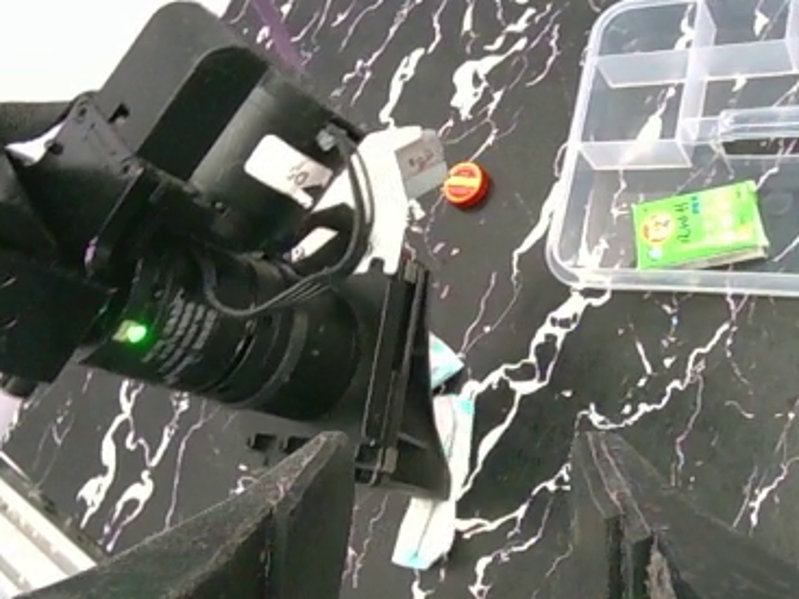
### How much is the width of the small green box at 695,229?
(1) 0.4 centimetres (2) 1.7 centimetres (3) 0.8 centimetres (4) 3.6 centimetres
4

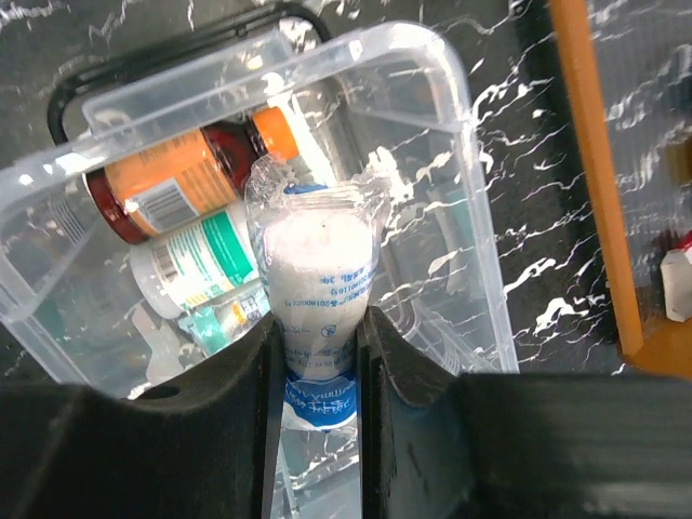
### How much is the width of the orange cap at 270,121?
1.4 centimetres

